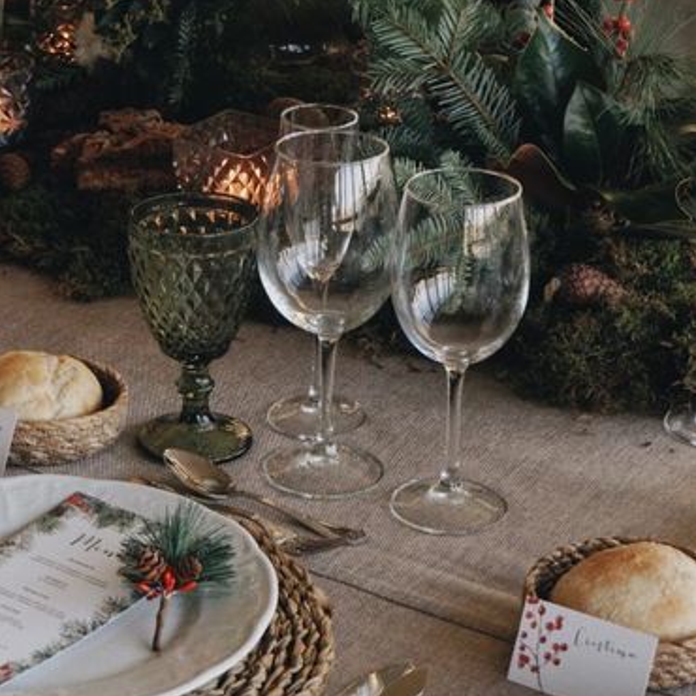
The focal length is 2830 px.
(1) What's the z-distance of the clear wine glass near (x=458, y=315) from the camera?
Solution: 172 cm
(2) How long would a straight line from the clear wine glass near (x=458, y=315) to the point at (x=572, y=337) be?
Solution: 23 cm
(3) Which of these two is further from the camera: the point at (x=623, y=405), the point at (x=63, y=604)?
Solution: the point at (x=623, y=405)
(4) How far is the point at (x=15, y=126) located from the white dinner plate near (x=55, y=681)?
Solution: 81 cm
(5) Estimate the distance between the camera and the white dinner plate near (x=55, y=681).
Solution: 157 cm
